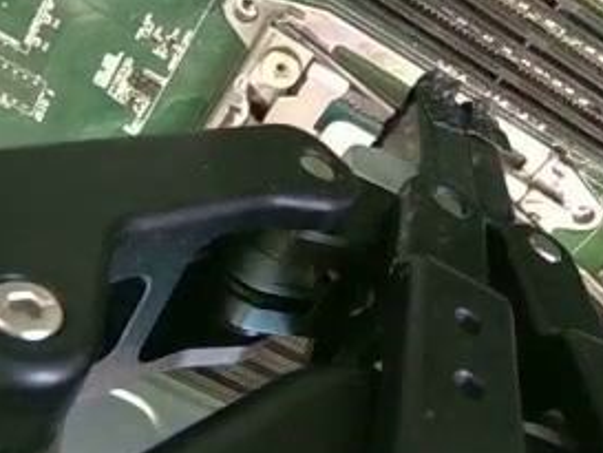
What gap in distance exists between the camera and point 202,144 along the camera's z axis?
0.341 ft

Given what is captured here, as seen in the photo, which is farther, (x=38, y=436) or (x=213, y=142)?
(x=213, y=142)

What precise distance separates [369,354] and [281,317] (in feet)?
0.062

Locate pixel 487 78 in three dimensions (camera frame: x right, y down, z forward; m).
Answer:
(0.041, -0.032, 0.188)

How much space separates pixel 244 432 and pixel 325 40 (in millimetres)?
129

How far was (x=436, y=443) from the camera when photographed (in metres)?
0.073

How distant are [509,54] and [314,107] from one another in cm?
4.4

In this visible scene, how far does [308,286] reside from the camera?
0.361 ft

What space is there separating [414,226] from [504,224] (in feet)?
0.069

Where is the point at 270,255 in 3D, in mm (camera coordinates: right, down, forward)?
(-4, 3, 107)

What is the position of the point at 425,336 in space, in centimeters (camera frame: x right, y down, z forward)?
(1.2, 1.1, 8.6)

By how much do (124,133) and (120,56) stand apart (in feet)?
0.068

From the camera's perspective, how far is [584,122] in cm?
19.1

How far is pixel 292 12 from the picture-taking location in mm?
186

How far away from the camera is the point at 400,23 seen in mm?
184

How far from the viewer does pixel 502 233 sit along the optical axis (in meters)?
0.122

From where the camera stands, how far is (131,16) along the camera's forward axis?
0.196 meters

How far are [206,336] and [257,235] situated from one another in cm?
1.4

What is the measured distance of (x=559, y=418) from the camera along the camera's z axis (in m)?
0.093
